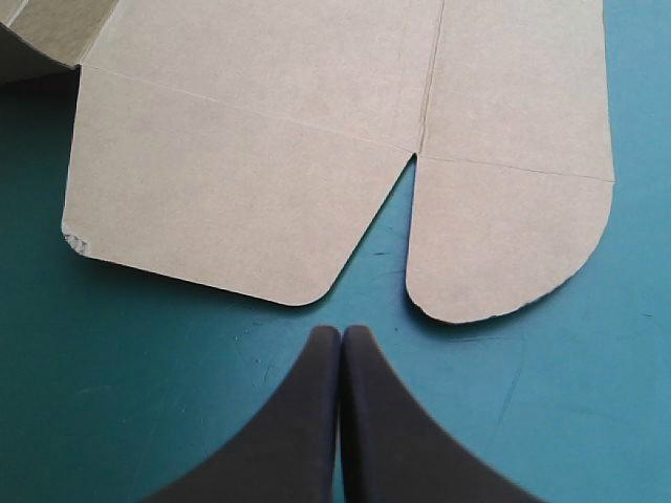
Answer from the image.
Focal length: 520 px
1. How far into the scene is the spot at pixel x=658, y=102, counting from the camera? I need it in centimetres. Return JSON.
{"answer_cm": 28.8}
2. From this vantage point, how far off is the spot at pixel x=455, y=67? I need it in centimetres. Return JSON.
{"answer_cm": 30.7}
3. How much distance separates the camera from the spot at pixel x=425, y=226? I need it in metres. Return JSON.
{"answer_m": 0.255}
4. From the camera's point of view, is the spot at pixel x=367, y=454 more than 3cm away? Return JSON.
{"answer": true}
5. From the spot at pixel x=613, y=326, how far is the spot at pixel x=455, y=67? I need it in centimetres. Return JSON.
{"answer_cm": 16.7}
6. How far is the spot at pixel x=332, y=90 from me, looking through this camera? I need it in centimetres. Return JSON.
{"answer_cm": 29.7}
